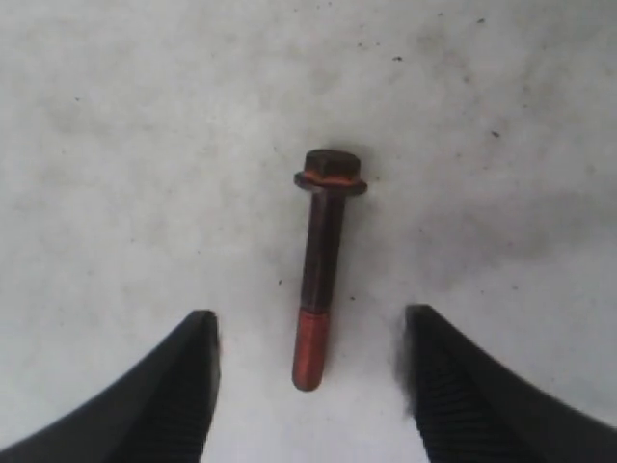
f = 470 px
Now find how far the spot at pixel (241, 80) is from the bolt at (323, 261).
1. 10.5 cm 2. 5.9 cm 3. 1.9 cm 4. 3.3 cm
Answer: 2.
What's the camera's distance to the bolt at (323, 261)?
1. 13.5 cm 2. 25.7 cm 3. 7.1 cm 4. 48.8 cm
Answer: 1.
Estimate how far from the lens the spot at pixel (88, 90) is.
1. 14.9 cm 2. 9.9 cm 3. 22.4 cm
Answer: 1.
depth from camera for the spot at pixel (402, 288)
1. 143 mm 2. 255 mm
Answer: 1.
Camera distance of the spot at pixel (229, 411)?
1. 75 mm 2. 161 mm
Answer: 2.
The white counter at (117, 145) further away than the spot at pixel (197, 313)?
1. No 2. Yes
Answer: 2.
